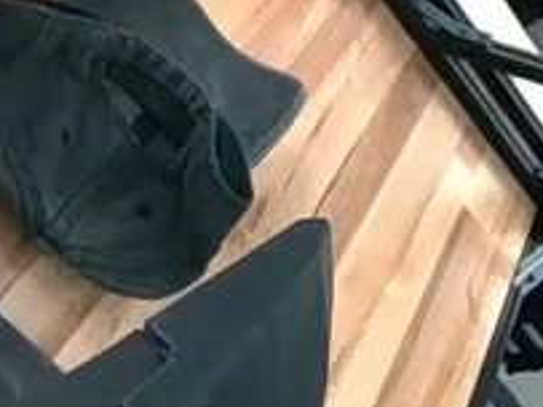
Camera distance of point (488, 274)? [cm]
82.9 centimetres
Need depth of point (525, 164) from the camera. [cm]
89.3 centimetres
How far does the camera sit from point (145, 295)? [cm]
54.3 centimetres
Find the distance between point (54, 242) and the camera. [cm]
52.2 centimetres
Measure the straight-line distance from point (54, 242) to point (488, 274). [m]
0.450 metres
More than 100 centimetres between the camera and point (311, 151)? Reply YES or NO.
NO
